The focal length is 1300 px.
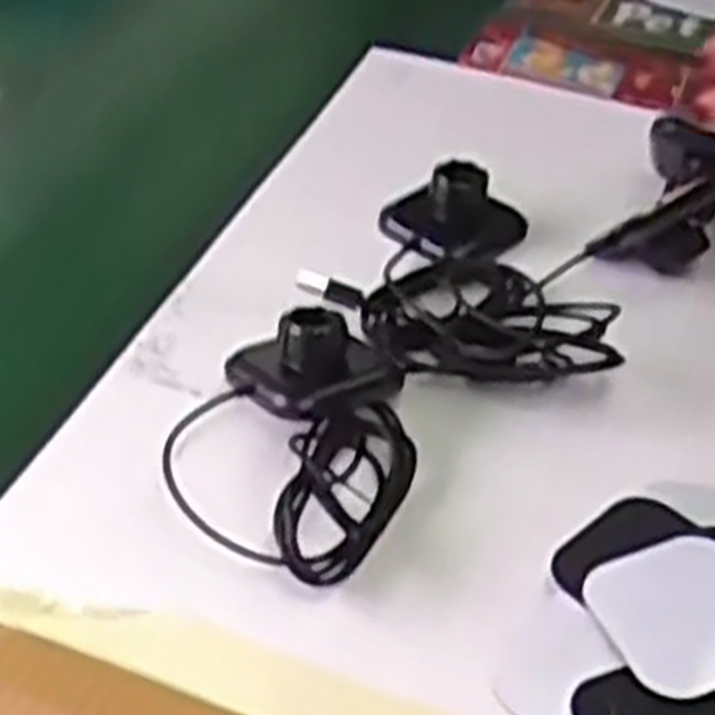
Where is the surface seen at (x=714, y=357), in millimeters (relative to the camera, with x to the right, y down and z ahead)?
(156, 0, 581)

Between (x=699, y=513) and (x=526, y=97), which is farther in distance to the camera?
(x=526, y=97)

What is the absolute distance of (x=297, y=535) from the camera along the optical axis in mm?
438

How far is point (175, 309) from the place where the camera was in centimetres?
56.3

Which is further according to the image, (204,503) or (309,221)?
(309,221)

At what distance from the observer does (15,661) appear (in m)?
0.398

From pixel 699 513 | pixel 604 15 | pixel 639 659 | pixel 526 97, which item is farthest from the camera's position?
pixel 604 15

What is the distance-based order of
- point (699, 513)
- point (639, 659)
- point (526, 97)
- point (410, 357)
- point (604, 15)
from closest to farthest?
point (639, 659), point (699, 513), point (410, 357), point (526, 97), point (604, 15)

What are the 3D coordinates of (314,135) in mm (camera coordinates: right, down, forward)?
(-29, -144, 860)

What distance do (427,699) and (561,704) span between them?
0.042 meters

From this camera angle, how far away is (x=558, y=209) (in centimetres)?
79.5

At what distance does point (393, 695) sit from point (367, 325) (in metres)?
0.186

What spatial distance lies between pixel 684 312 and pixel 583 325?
79 mm

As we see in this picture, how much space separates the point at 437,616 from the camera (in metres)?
0.442

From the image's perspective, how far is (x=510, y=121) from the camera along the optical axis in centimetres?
78.9

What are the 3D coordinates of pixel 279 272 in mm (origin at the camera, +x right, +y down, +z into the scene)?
(-34, -36, 563)

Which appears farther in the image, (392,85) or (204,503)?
(392,85)

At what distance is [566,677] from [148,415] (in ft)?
0.671

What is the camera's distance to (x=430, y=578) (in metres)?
0.460

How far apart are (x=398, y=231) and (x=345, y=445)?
15.6 centimetres

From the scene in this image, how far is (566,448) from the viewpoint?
52.9 cm

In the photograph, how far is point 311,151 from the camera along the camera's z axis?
0.871 m

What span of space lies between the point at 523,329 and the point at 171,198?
68.0cm
